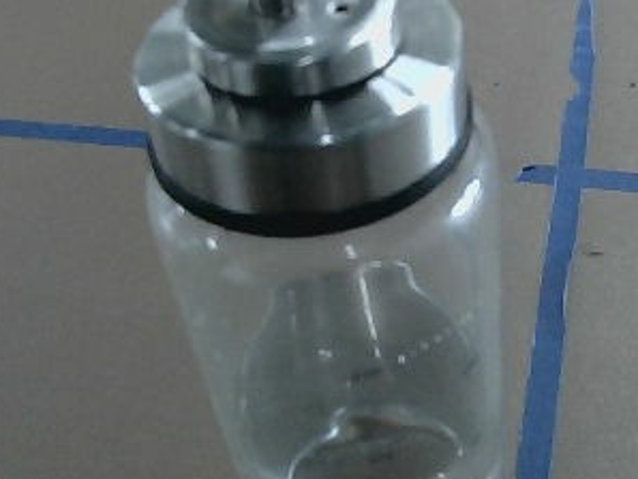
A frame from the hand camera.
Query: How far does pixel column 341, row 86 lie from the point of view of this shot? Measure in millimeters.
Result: 139
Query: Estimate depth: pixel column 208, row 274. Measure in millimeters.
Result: 157
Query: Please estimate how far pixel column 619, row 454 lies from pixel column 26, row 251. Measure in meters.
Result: 0.217
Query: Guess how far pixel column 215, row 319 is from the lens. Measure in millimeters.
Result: 164
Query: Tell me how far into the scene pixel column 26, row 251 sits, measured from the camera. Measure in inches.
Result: 14.4
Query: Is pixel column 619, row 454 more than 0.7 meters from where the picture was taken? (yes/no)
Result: no
